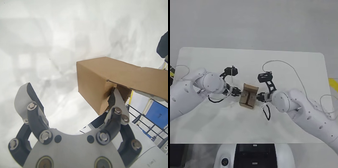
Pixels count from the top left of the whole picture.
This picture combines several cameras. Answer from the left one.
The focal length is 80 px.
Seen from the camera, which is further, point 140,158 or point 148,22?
point 140,158

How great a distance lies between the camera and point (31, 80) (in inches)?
4.87

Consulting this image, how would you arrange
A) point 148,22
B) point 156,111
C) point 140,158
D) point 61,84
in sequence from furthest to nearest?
point 156,111, point 140,158, point 148,22, point 61,84

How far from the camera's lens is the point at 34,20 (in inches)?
3.57

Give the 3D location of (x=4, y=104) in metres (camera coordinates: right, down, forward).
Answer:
(-0.142, 0.036, 0.113)

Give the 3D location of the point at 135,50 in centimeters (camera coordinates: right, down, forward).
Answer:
(15.9, -10.6, 24.9)

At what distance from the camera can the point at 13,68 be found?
0.101 metres

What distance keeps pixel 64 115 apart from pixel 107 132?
0.593 feet

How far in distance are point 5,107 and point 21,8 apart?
157 mm

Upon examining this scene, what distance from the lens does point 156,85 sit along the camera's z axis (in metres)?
0.088

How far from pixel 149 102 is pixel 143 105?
0.484 metres

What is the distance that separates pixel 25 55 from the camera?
103 millimetres

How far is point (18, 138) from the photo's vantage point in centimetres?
6.1

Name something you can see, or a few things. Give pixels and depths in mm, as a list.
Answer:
- carton (98, 79): 115 mm

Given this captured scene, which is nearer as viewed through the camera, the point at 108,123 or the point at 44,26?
the point at 108,123

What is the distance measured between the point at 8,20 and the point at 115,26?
0.623 feet

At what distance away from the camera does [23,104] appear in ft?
0.247

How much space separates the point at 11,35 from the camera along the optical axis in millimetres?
84
